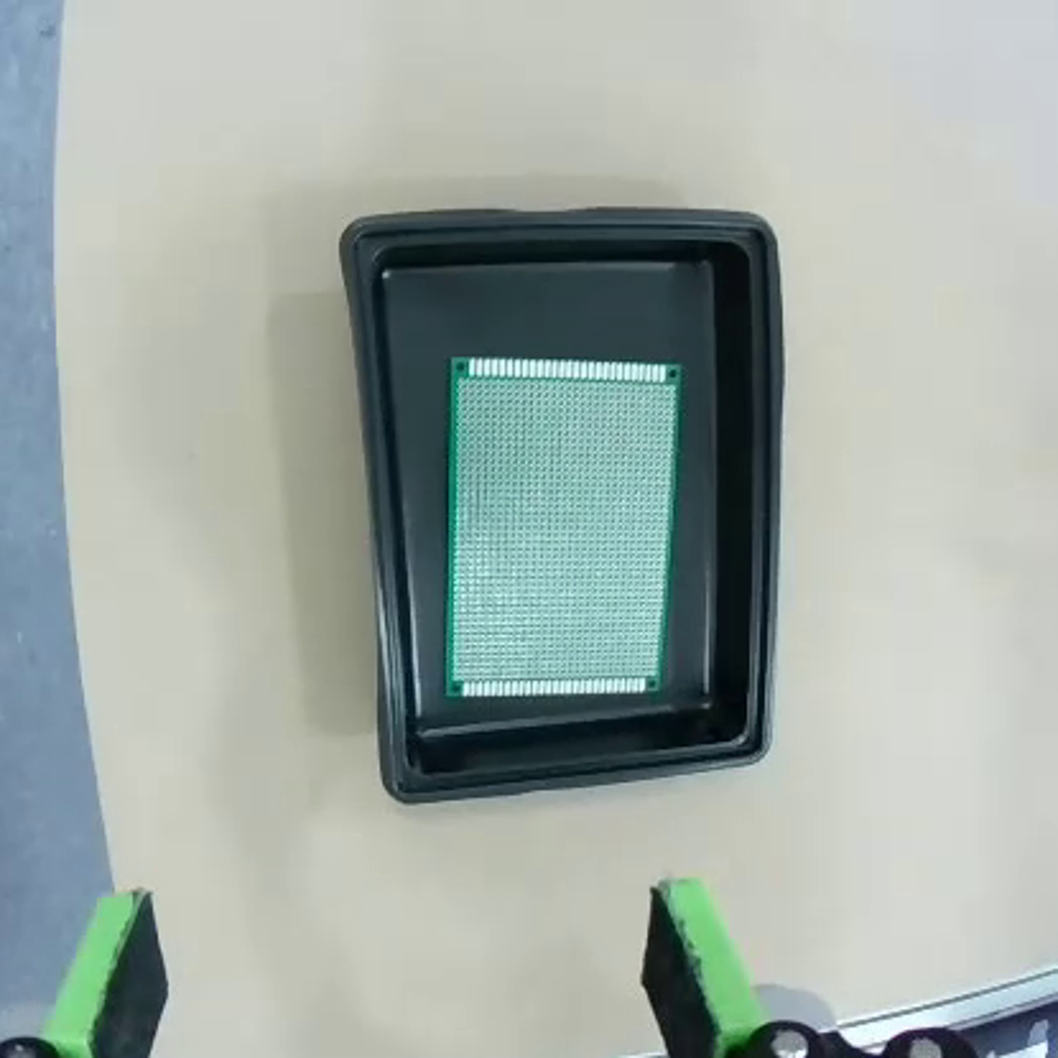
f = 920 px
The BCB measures 3.1in across.
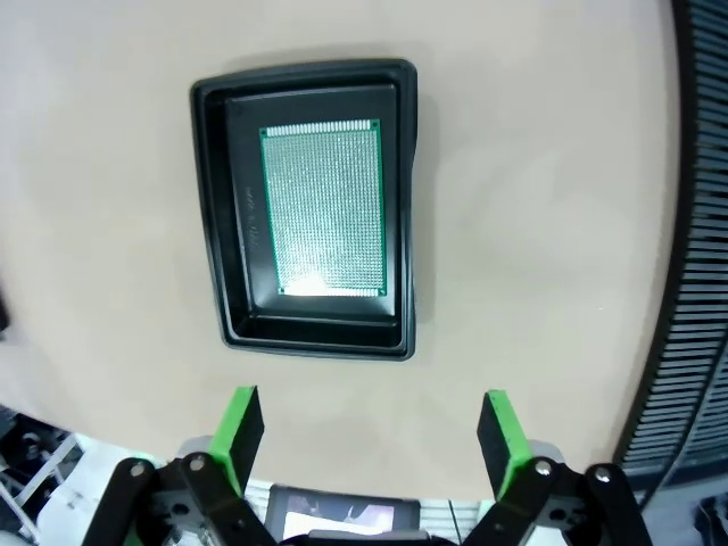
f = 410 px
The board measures 3.1in across.
